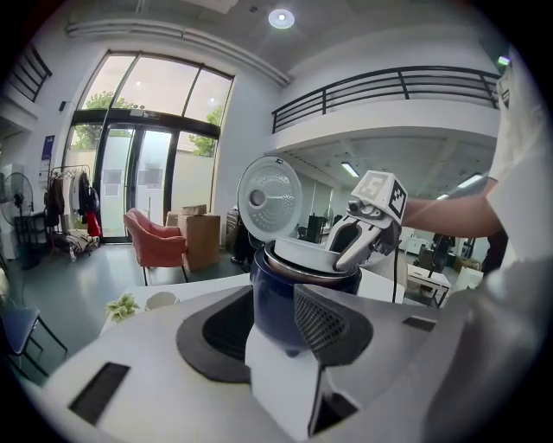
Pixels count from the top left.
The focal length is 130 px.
If you measured straight from the spot at pixel [323, 213] to the spot at pixel [327, 114] with a ruler, what would you get? No need to be exact.
approximately 15 ft

From where the camera sits, does the spot at pixel [323, 213] lie nearer than the spot at pixel [231, 161]? (yes/no)
no

Is the spot at pixel [222, 175] less than 20 ft out from the lens? (yes/no)
yes

Depth of the spot at pixel [362, 145] from the viewer? No need to be exact.
approximately 8 ft

How much farther off is the spot at pixel [327, 114] than the spot at pixel [275, 203]? No need to be exact.
approximately 5 ft

Estimate the camera's range to the spot at pixel [263, 133]. No need to be exact.
approximately 10 ft

How far is it from the spot at pixel [231, 161] over to the spot at pixel [275, 203]? No need to be exact.
approximately 9 ft

